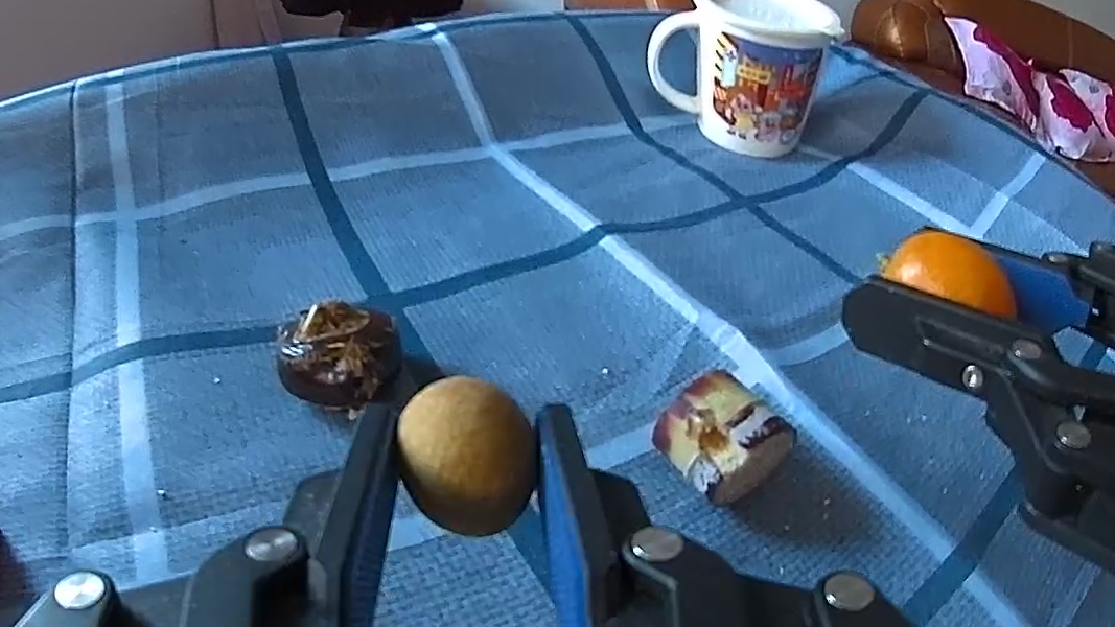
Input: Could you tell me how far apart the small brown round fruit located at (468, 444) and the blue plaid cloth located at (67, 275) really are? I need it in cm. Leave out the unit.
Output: 24.1
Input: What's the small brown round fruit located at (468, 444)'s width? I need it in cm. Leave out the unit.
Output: 2.3
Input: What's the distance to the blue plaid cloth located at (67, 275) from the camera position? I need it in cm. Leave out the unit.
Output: 25.7
